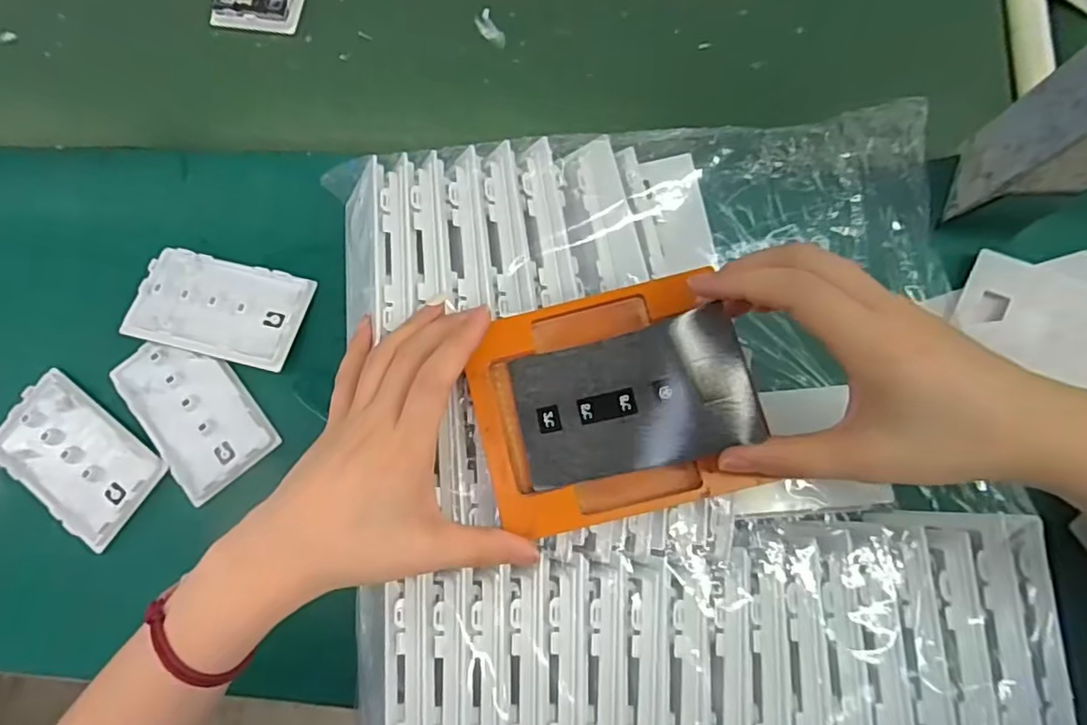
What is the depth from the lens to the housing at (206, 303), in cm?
36.3
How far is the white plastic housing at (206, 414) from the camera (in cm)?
37.2
